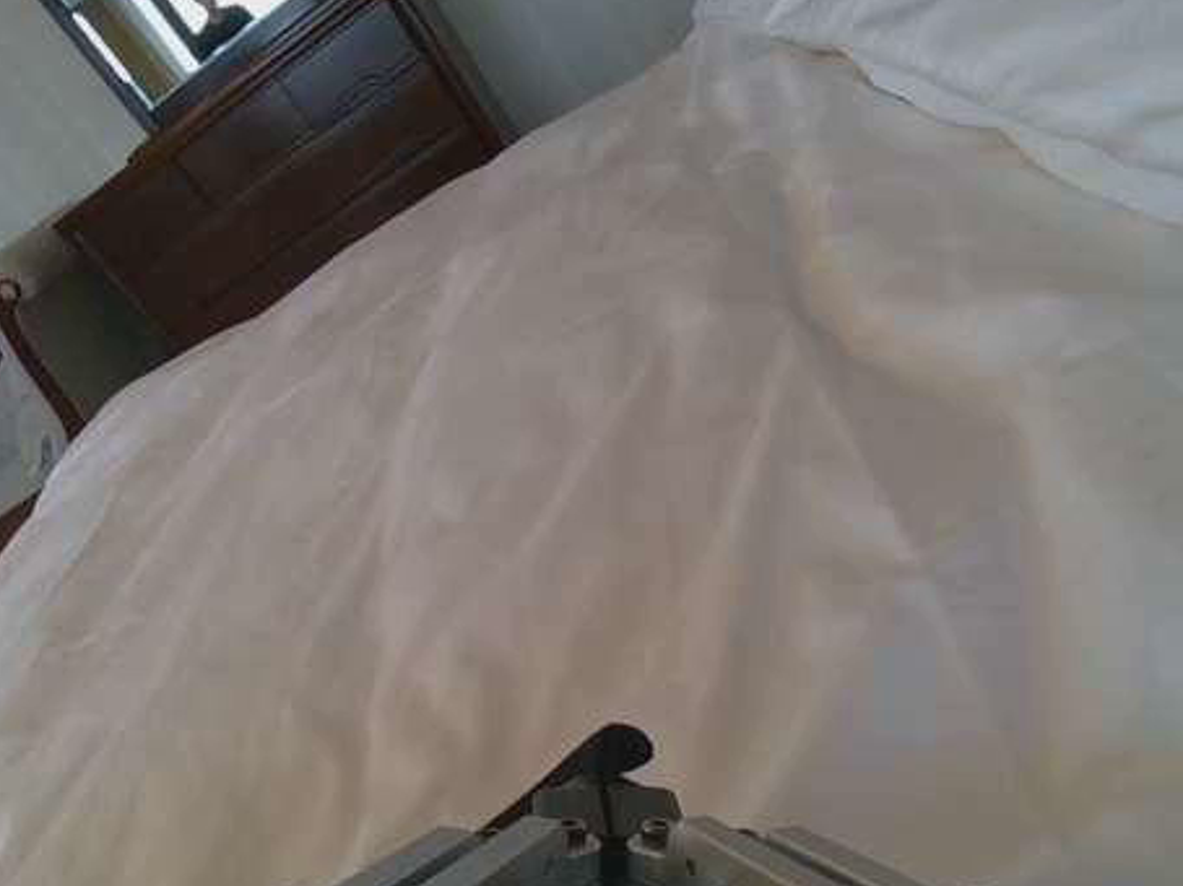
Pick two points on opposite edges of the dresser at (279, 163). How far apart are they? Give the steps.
True size ≈ 115.2 cm
Opposite edges: (109, 277), (455, 47)
Size in pixels = √((455 − 109)² + (277 − 47)²) = 415 px
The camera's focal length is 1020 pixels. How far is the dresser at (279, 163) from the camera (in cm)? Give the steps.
Distance = focal length × true size ÷ size in pixels = 1020 × 115.2 ÷ 415 = 283.1 cm
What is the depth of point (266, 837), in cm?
45.0
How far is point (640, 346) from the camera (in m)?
0.571
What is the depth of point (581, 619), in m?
0.430
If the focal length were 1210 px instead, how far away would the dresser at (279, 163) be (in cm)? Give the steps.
Distance = focal length × true size ÷ size in pixels = 1210 × 115.2 ÷ 415 = 335.9 cm
